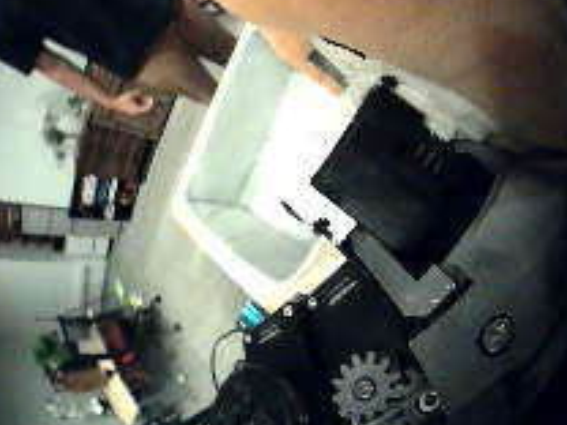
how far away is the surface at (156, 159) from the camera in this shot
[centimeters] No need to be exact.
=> Looks like 198 cm.
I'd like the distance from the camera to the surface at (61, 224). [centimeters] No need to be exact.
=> Its depth is about 160 cm.
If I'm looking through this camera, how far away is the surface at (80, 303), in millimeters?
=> The depth is 2456 mm.
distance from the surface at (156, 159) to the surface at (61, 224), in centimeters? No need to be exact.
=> About 154 cm, straight-line.
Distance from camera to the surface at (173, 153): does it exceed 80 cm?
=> Yes
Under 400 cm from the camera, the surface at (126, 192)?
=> Yes
